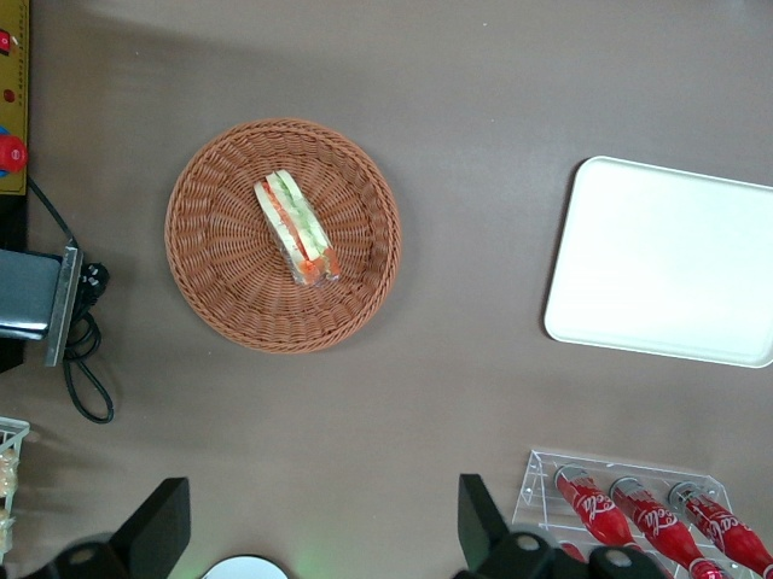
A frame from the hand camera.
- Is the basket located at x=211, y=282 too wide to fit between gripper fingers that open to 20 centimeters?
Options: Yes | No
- Yes
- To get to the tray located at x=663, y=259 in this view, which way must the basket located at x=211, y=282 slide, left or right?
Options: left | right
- right
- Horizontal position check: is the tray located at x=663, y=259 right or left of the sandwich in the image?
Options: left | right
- right
